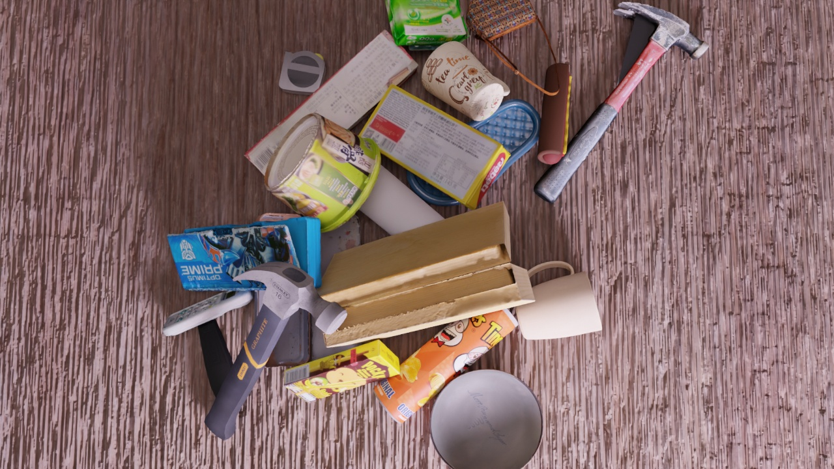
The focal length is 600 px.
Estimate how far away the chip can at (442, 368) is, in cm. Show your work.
Opposite edges: (386, 410), (506, 309)
Real size across the view ≈ 21.7 cm
Apparent size = sqrt((506 - 386)^2 + (410 - 309)^2) = 157 px
Depth = focal length * real size / apparent size = 600 * 21.7 / 157 = 82.9 cm
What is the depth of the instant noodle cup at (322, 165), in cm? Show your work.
Opposite edges: (282, 139), (366, 200)
Real size across the view ≈ 13.6 cm
Apparent size = sqrt((366 - 282)^2 + (200 - 139)^2) = 104 px
Depth = focal length * real size / apparent size = 600 * 13.6 / 104 = 78.5 cm
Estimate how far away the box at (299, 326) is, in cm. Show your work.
Opposite edges: (278, 216), (268, 367)
Real size across the view ≈ 21.3 cm
Apparent size = sqrt((278 - 268)^2 + (367 - 216)^2) = 151 px
Depth = focal length * real size / apparent size = 600 * 21.3 / 151 = 84.6 cm
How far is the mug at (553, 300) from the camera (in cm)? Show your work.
Opposite edges: (515, 311), (599, 311)
Real size across the view ≈ 11.6 cm
Apparent size = 599 - 515 = 84 px
Depth = focal length * real size / apparent size = 600 * 11.6 / 84 = 82.9 cm
